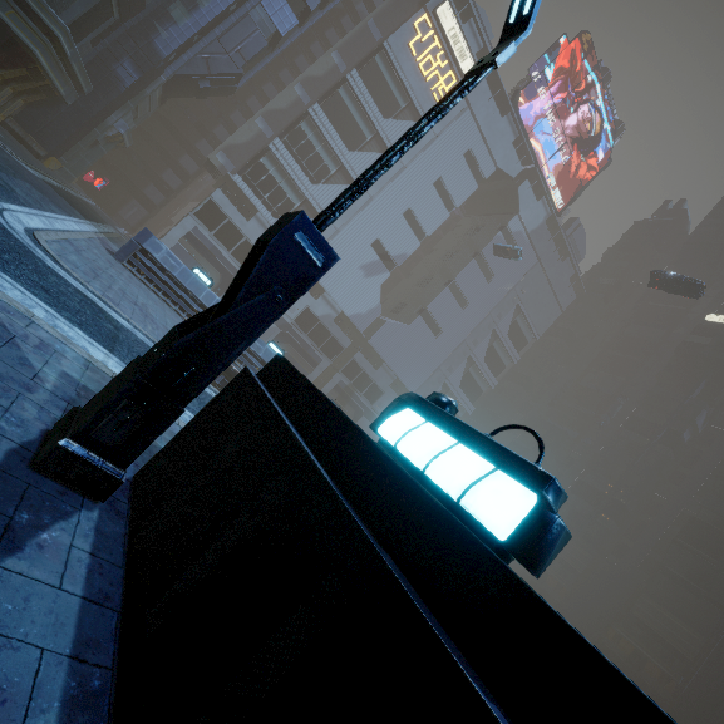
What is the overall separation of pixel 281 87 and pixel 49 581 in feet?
221

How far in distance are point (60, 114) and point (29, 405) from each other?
1451 inches

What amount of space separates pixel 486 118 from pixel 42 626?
64766mm

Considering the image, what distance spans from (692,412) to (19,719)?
67.1 m

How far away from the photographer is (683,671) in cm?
3964

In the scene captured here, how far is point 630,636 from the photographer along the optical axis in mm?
42869

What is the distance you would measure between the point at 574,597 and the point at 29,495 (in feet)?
200

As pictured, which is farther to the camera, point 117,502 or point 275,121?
point 275,121

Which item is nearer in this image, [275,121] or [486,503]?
[486,503]

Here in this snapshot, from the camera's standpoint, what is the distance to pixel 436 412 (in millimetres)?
2448

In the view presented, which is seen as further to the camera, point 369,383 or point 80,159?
point 369,383

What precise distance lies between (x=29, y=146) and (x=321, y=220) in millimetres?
36820

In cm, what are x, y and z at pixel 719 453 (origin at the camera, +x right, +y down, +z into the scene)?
(4472, 1149, 5057)

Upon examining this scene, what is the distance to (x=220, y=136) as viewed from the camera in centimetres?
5331

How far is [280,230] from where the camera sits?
3557 millimetres

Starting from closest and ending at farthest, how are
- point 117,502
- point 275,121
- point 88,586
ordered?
1. point 88,586
2. point 117,502
3. point 275,121

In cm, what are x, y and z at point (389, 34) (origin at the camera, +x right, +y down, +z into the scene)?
(329, -3940, 4858)

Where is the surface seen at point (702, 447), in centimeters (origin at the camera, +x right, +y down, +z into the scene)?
(4400, 1108, 5231)

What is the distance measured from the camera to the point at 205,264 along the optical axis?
43.4 meters

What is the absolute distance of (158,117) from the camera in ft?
167

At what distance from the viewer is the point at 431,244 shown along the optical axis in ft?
262

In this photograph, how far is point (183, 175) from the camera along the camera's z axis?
5381 cm

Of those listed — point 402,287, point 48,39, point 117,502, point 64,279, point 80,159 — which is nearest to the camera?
point 117,502
